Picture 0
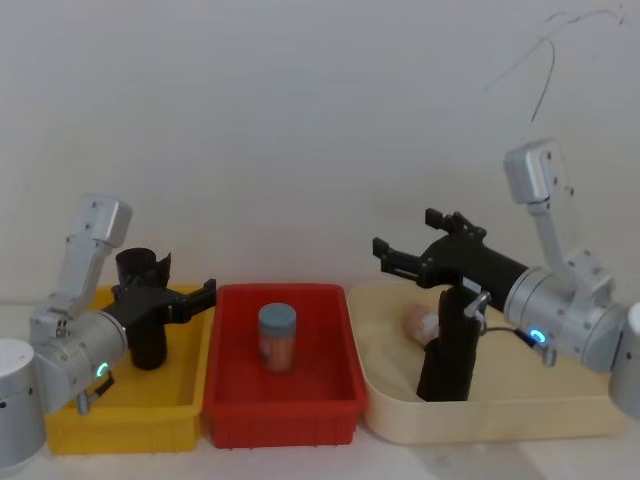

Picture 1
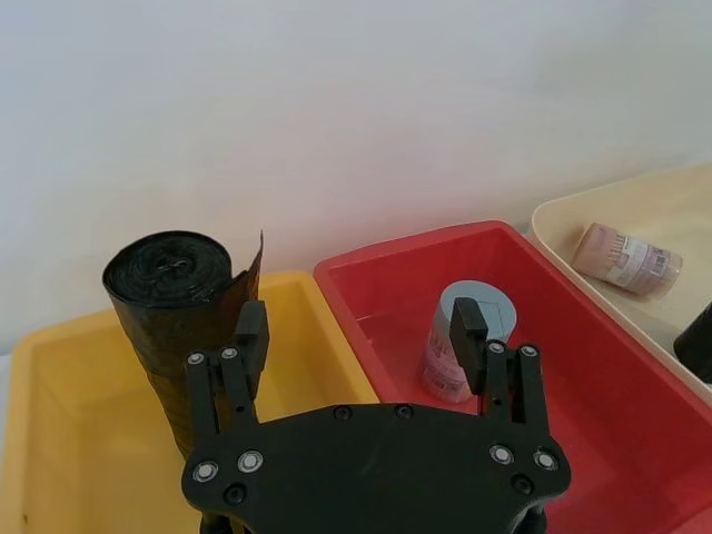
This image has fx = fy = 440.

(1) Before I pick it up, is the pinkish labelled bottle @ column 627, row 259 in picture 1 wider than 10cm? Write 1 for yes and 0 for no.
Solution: 0
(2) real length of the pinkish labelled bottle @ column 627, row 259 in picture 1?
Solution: approx. 9.7cm
